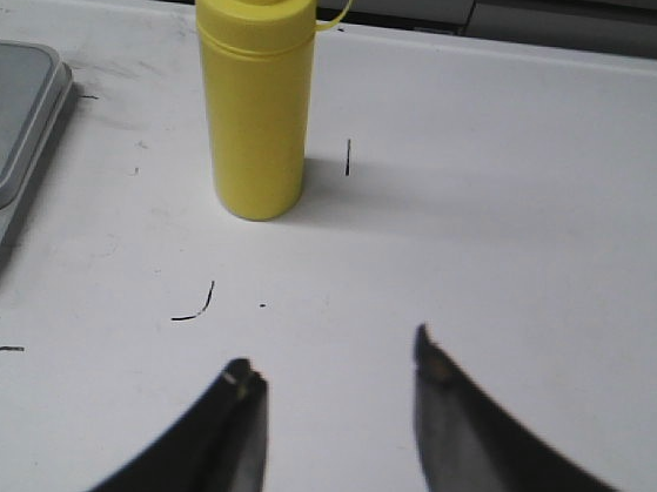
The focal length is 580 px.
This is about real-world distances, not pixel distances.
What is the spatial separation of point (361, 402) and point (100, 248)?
0.196 metres

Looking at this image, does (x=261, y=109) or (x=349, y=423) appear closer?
(x=261, y=109)

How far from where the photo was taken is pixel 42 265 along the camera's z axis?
1.219 feet

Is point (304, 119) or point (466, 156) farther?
point (466, 156)

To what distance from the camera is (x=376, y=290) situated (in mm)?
385

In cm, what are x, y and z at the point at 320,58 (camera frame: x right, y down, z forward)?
(-0.7, -16.5, 50.7)

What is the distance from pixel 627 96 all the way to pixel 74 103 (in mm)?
466

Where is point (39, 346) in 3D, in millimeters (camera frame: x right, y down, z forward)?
(-170, 59, 343)

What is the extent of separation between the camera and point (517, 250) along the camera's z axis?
41.4cm

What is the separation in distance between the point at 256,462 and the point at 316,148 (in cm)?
36.2

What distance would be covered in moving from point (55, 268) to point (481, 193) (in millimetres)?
303

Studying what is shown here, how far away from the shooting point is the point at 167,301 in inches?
14.43

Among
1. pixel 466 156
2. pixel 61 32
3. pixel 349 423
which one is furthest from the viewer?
pixel 61 32

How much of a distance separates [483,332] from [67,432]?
25.3 cm

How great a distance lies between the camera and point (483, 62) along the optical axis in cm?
52.4

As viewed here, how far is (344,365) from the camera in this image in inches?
13.94

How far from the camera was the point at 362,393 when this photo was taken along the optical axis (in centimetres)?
34.5

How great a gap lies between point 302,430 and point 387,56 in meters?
0.337

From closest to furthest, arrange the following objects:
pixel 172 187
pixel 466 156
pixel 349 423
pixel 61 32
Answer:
pixel 349 423, pixel 172 187, pixel 466 156, pixel 61 32

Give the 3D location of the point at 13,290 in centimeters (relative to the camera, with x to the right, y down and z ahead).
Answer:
(-19.5, 2.8, 36.0)

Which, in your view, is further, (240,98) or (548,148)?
(548,148)

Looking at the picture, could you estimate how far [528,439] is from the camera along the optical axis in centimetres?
8.0

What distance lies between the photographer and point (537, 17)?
52.9 cm
